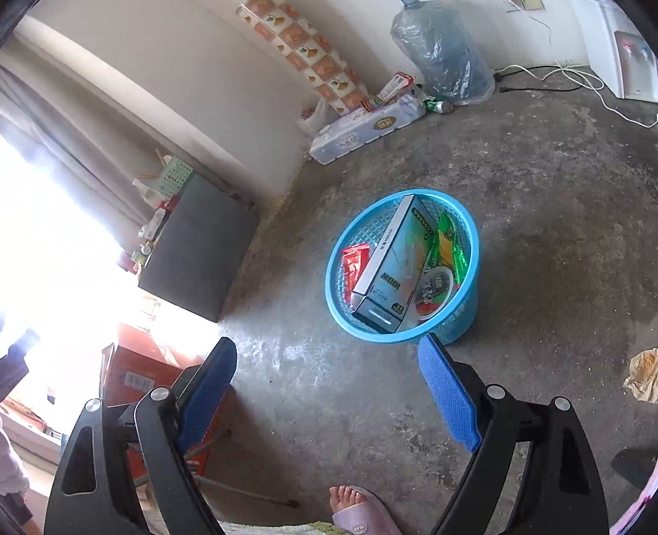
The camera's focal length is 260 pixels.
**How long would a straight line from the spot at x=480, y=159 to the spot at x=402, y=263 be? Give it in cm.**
Approximately 47 centimetres.

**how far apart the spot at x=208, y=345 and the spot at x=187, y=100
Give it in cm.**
The distance is about 108 centimetres.

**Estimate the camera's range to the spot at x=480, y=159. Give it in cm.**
59 centimetres from the camera.

